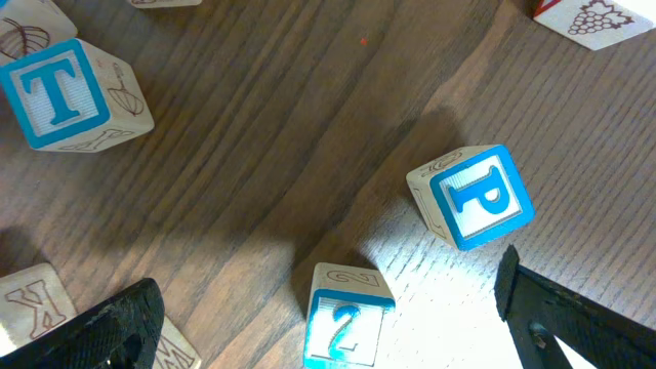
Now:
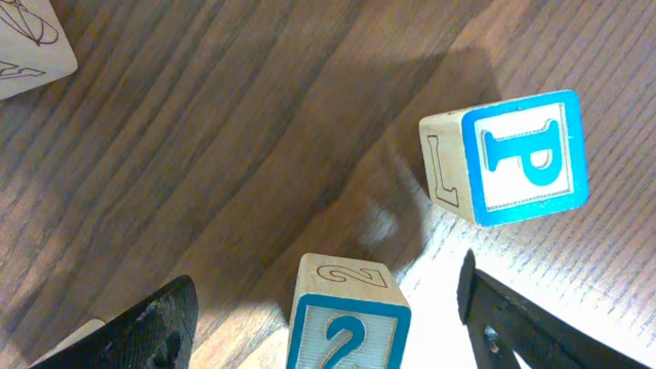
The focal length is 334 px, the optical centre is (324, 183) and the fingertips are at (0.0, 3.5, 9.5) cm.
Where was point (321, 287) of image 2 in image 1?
[330, 284]
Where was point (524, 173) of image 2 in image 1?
[483, 208]
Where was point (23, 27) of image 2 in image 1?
[127, 105]
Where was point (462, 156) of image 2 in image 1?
[437, 206]
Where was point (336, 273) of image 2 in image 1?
[341, 276]
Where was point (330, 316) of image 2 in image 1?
[336, 305]
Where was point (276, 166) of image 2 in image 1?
[296, 195]
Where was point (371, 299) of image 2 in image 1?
[366, 293]
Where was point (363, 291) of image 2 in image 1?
[360, 288]
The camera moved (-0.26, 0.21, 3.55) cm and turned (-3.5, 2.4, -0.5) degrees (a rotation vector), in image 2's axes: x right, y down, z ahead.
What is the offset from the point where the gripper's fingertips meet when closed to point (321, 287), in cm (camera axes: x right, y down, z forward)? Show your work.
Match in image 1: (330, 284)
Lens distortion: small
Corrected for the turn = (330, 284) rotated by (3.5, -2.4, 0.5) degrees = (315, 262)
Shift in y = 262 - 287 = -25 px
Pixels from centre = 262 - 183 = 79 px
Depth = (focal length * move down - pixels from centre * move ahead) / shift = (334 * 0.21 - 79 * 3.55) / (-25) = (70.14 - 280.45) / (-25) = -210.31 / (-25) = 8.4 cm
Right of the camera = (x - centre x) * depth / focal length = (321 - 324) * 8.4 / 334 = -0.1 cm
Down from the camera = (y - centre y) * depth / focal length = (287 - 183) * 8.4 / 334 = 2.6 cm
Offset = (right, down, depth) - fingertips = (-0.1, 2.6, 8.4) - (0.0, 3.5, 9.5) = (-0.1, -0.9, -1.1) cm
Would the fingertips close on that exact spot? maybe
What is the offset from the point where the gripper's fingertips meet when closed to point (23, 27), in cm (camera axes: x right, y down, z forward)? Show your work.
Match in image 1: (127, 105)
Lens distortion: small
Corrected for the turn = (127, 105) rotated by (3.5, -2.4, 0.5) degrees = (105, 79)
Shift in x = 105 - 23 = 82 px
Pixels from centre = 105 - 324 = -219 px
Depth = (focal length * move right - pixels from centre * move ahead) / shift = (334 * (-0.26) - (-219) * 3.55) / 82 = (-86.84 - (-777.45)) / 82 = 690.61 / 82 = 8.4 cm
Right of the camera = (x - centre x) * depth / focal length = (23 - 324) * 8.4 / 334 = -7.6 cm
Down from the camera = (y - centre y) * depth / focal length = (27 - 183) * 8.4 / 334 = -3.9 cm
Offset = (right, down, depth) - fingertips = (-7.6, -3.9, 8.4) - (0.0, 3.5, 9.5) = (-7.6, -7.4, -1.1) cm
Would the fingertips close on that exact spot? no
